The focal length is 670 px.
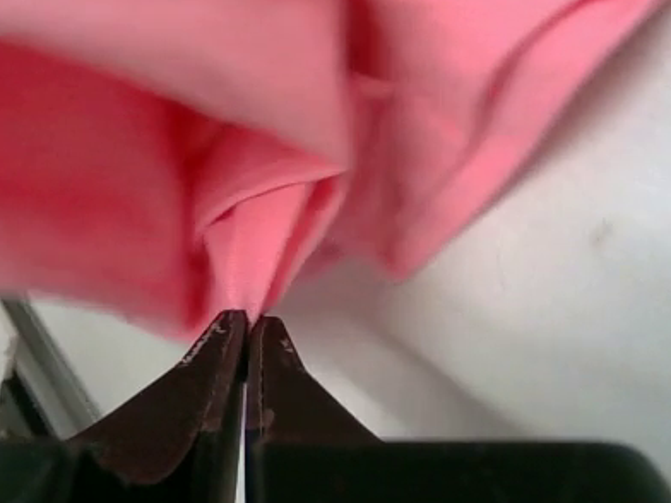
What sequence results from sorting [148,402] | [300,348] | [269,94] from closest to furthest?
1. [148,402]
2. [269,94]
3. [300,348]

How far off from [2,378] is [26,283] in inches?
12.90

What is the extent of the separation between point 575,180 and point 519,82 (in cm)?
2.7

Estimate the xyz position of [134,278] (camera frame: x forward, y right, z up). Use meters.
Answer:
(0.168, -0.052, -0.007)

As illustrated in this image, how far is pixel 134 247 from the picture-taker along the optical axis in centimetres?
16.8

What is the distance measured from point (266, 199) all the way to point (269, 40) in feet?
0.123

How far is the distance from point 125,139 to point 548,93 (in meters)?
0.101

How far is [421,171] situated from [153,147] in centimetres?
7.0

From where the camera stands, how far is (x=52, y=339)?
1.285 feet

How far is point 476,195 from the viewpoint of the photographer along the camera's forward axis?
6.74 inches

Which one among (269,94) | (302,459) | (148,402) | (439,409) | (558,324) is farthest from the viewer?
(439,409)

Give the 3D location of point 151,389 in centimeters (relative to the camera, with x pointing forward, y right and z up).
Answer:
(9.8, -2.8, -2.1)

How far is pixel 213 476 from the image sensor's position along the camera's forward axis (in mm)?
86

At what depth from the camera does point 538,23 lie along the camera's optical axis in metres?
0.151

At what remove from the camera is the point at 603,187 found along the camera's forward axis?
0.158 metres

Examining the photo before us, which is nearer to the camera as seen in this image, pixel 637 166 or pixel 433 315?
pixel 637 166

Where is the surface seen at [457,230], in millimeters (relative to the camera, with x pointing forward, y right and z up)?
(177, 31, 5)

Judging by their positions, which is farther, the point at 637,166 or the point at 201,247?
the point at 201,247

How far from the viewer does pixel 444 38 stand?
162 millimetres

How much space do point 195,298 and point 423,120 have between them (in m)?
0.075

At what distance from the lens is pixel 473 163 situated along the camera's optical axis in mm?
169

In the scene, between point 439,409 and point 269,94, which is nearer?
point 269,94

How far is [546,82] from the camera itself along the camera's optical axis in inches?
6.07
